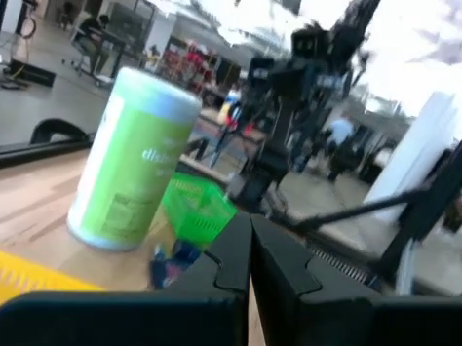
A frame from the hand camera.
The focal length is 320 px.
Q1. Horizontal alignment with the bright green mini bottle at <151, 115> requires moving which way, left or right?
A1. left

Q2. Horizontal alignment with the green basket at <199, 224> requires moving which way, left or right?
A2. left

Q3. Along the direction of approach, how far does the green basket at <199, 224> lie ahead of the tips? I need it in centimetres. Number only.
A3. 35.6

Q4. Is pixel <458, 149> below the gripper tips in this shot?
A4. No.

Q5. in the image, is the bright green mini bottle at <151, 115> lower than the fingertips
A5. No.

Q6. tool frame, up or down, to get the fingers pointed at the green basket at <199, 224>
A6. down

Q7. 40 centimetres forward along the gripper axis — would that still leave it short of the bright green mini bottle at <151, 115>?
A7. No.

